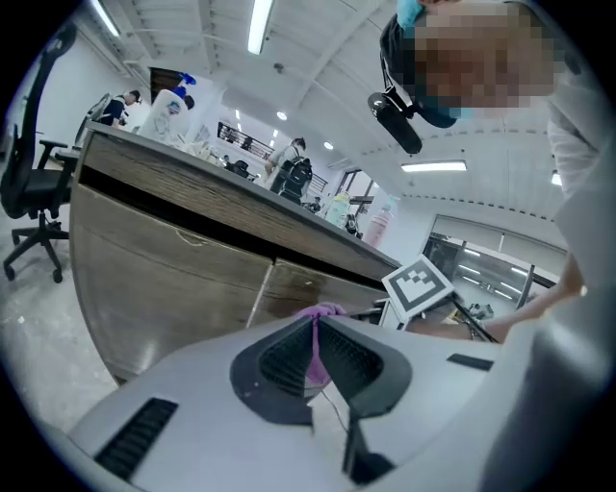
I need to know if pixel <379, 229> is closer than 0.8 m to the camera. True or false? true
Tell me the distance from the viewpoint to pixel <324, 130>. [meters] It's 2.606 m away.
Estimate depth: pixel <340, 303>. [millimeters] About 317 mm from the camera.
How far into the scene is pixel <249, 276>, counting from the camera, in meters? Roughly 0.219 m from the viewpoint.
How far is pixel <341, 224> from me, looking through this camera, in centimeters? Somewhere near 66.9 cm.
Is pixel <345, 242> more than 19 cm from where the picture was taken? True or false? true
